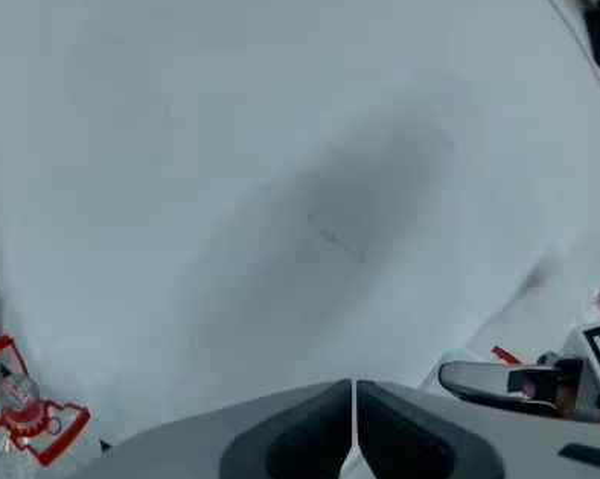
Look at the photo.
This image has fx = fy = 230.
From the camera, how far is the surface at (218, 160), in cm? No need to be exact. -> I'd say 38 centimeters.
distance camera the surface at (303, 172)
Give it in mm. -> 391 millimeters, roughly.
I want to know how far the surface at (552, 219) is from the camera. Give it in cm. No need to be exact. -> I'd say 43 centimeters.
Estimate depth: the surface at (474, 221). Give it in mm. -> Looks like 420 millimeters.
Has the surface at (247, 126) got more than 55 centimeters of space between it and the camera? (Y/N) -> N
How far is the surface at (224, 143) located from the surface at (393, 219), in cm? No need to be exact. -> Looks like 33 centimeters.
